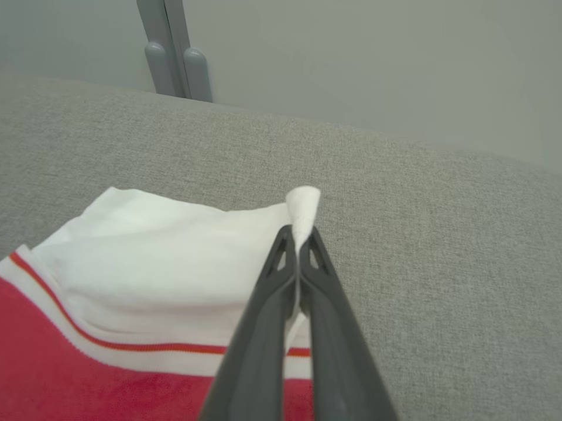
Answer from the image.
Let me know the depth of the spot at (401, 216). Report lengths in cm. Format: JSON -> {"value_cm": 20.7}
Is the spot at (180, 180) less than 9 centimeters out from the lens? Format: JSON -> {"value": false}
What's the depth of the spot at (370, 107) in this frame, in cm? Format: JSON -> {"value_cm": 54.3}
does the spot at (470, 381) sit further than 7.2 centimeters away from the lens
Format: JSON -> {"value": true}
